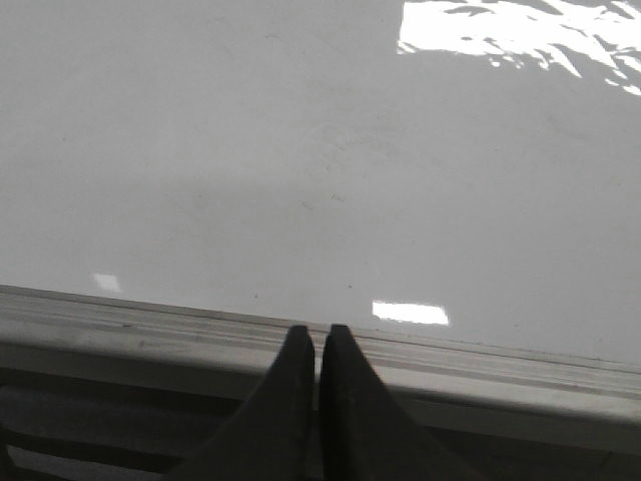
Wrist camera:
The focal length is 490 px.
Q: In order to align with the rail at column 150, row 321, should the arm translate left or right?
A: left
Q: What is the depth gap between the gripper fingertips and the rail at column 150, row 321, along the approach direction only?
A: 6.3 centimetres
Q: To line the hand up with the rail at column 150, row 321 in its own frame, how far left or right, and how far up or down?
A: 6.2 centimetres to the left, 2.8 centimetres down
